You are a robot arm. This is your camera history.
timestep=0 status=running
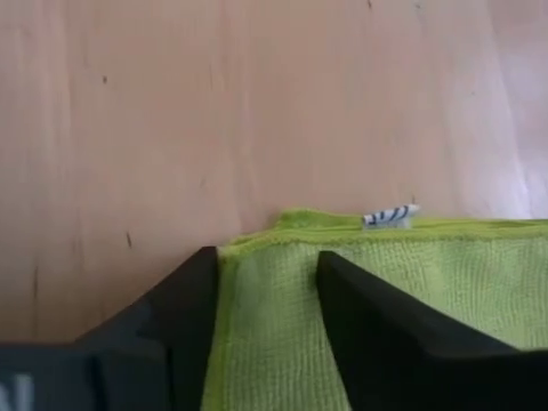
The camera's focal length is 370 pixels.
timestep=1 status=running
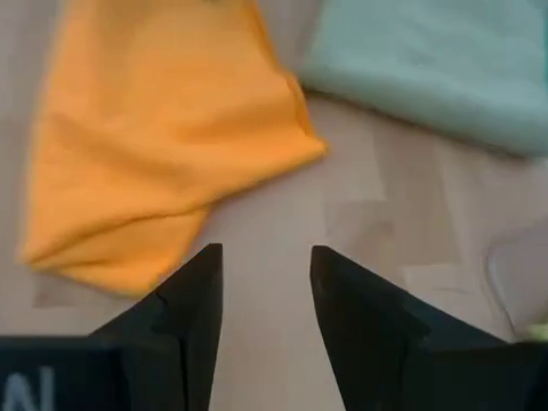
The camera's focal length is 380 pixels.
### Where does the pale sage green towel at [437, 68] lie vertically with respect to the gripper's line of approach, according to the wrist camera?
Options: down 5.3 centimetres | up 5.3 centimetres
up 5.3 centimetres

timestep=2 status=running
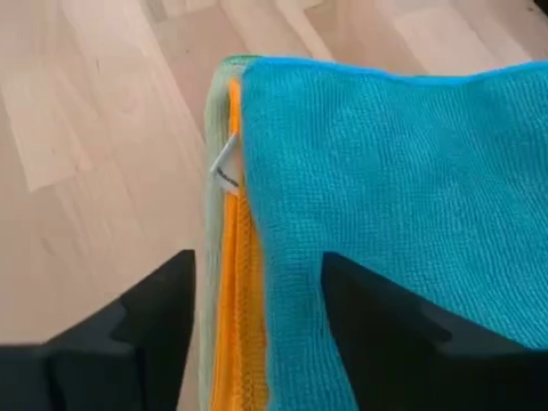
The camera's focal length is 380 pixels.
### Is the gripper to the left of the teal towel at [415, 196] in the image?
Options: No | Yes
Yes

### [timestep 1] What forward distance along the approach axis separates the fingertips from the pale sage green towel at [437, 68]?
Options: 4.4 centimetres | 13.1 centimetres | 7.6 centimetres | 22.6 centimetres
22.6 centimetres

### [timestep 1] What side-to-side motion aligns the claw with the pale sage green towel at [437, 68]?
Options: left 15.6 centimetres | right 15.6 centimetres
right 15.6 centimetres

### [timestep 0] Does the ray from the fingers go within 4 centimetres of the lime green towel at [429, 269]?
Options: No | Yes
No

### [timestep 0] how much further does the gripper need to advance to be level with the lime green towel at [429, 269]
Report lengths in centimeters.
1.0 centimetres.

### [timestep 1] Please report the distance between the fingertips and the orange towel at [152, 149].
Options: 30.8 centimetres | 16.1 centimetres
16.1 centimetres

